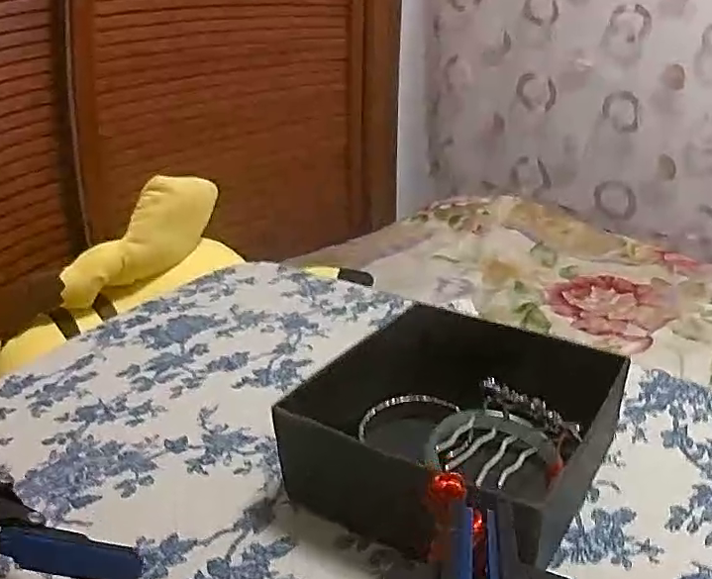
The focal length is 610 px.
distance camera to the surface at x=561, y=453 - 29.2 centimetres.
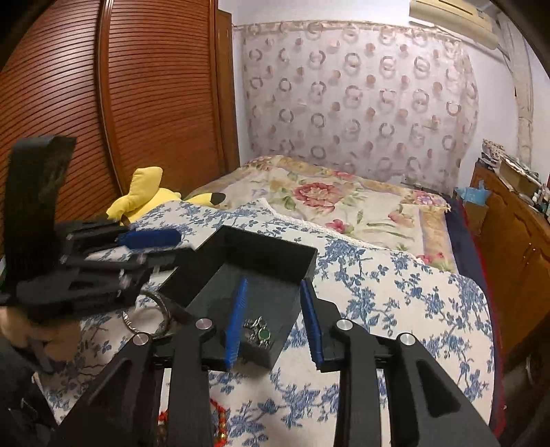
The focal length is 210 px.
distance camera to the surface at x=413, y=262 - 27.4 centimetres.
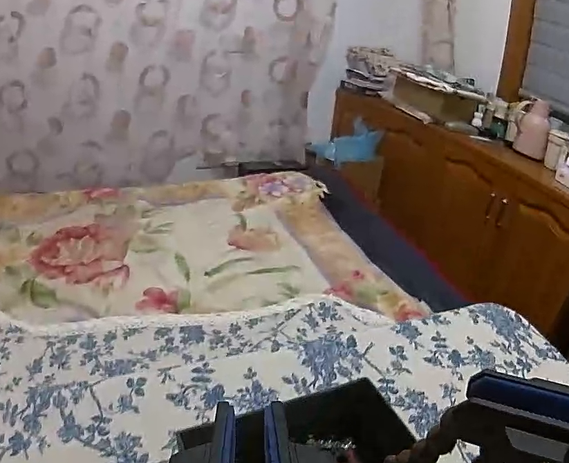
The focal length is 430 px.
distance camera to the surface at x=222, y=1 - 176.3 centimetres.
